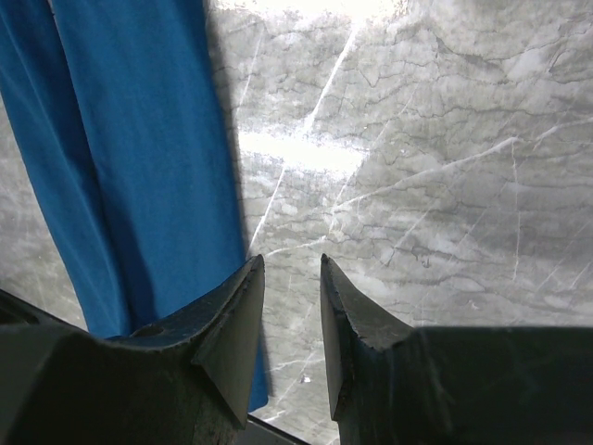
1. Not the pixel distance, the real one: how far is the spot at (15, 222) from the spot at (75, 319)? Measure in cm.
11.5 cm
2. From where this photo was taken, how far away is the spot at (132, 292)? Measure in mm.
300 mm
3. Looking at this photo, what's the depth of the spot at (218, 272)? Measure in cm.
25.3 cm
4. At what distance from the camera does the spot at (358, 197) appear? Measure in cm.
19.4 cm
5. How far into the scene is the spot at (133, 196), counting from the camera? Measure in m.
0.261 m
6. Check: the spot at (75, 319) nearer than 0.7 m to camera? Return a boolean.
true
